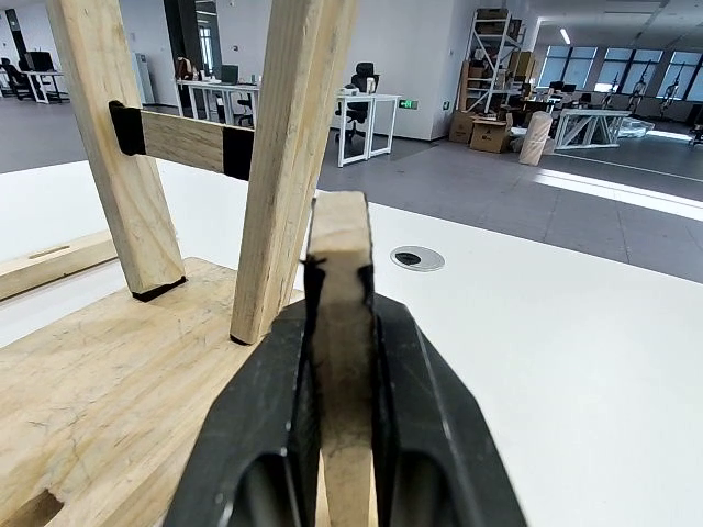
Operator: In this picture, how far from the camera is the short bar at pixel (338,242)?
(A) 0.066m
(B) 0.044m
Robot: (A) 0.066m
Operator: How far is the spot at pixel (294,170) from me, looking through this camera?
(A) 0.704m
(B) 1.497m
(C) 0.155m
(D) 0.331m
Robot: (C) 0.155m
Operator: What's the z-distance of the spot at pixel (298,256) from the camera?
(A) 0.378m
(B) 0.193m
Robot: (B) 0.193m
